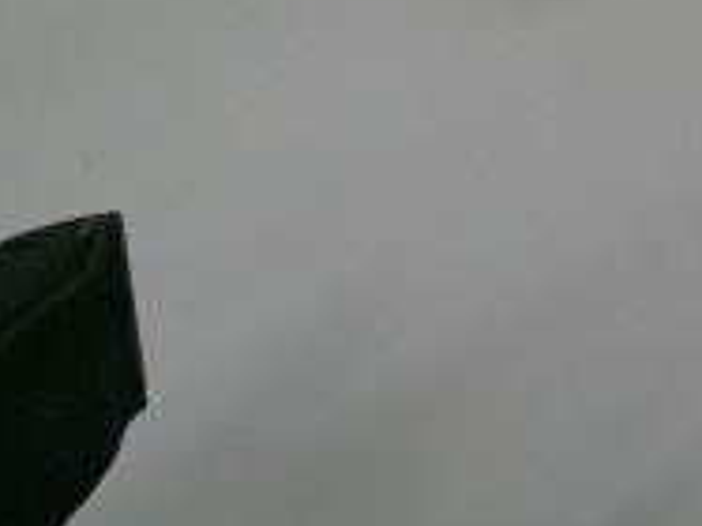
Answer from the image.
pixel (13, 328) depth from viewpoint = 7.7 centimeters
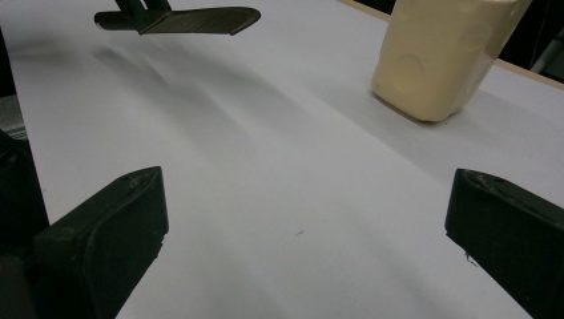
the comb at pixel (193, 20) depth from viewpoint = 24.1 centimeters
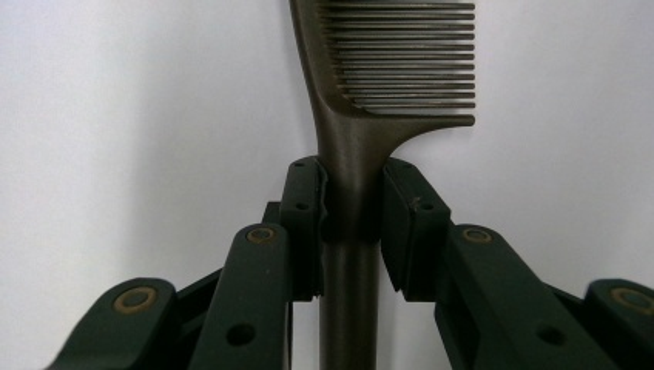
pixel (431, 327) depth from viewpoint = 12.3 centimeters
